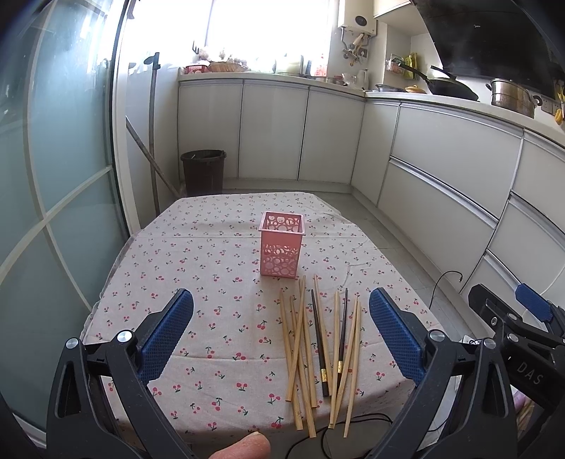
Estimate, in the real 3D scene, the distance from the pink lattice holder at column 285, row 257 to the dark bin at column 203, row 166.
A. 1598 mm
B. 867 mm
B
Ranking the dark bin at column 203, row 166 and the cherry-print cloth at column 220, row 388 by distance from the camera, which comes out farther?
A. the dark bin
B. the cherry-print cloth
A
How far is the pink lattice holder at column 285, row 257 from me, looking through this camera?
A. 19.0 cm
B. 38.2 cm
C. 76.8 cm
B
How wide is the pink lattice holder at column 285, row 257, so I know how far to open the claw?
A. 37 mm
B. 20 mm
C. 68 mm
C
